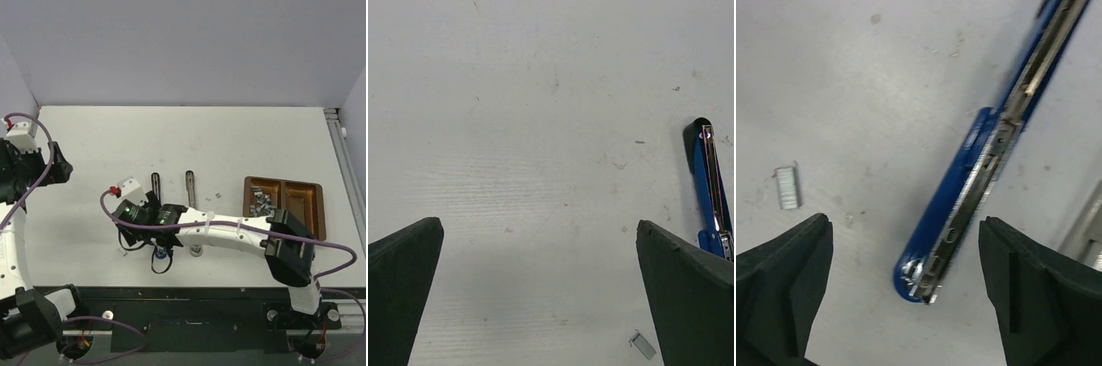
**Question:** How far does the arm still need to advance before the fingertips are even with the blue stapler at pixel (981,157)?
**Answer:** 70 millimeters

**Question:** Which way, and how far, should the hand shift sideways to be centered on the blue stapler at pixel (981,157)?
**Answer:** 48 millimeters to the right

